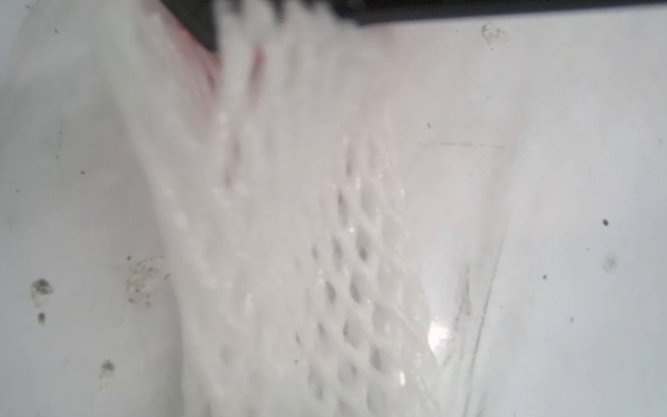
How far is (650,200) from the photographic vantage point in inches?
6.65

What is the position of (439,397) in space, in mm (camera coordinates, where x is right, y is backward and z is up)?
(30, -118, -51)

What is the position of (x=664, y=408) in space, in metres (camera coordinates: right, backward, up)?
(0.112, -0.149, -0.065)

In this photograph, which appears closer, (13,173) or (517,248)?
(13,173)

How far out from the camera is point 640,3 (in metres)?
0.062

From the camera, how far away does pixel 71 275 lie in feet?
0.291

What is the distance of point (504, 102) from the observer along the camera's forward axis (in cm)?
15.2

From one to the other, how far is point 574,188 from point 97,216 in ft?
0.500

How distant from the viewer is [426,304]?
0.404ft

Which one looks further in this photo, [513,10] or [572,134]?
[572,134]

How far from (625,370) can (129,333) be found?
0.518 ft

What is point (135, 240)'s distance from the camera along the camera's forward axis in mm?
96

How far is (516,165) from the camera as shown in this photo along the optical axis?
0.487 ft

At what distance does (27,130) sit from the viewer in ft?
0.304

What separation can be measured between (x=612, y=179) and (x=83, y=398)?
0.598ft

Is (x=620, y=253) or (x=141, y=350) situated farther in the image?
(x=620, y=253)

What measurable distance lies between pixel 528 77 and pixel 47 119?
15.2 cm
